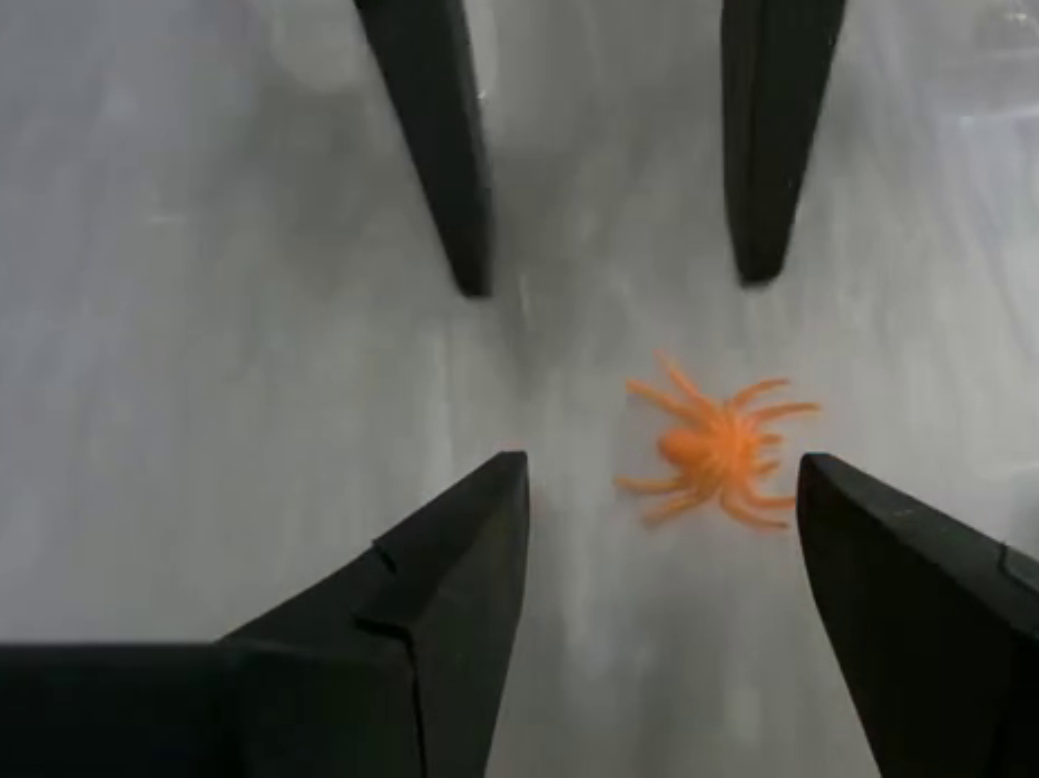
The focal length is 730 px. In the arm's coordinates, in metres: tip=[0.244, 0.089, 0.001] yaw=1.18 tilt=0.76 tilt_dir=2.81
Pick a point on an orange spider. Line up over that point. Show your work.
Orange spider: at (716, 448)
Going straight down, the gripper lands at: (682, 509)
Offset right in the picture ~ 0.006 m
Offset up in the picture ~ 0.010 m
Picture right, in the arm's axes = (cos(yaw), sin(yaw)) = (cos(1.18), sin(1.18)) = (0.381, 0.925)
Picture up, in the arm's axes = (-sin(yaw), cos(yaw)) = (-0.925, 0.381)
Move = offset right * picture right + offset up * picture up = 0.006 * (0.381, 0.925) + 0.010 * (-0.925, 0.381) = (-0.007, 0.009) m
Goal = tip + move = (0.244, 0.089) + (-0.007, 0.009) = (0.237, 0.098) m
Distance to move = sqrt((-0.007)**2 + 0.009**2) = 0.011 m
Already lined up (within 0.02 m)? 0.011 < 0.02, so yes
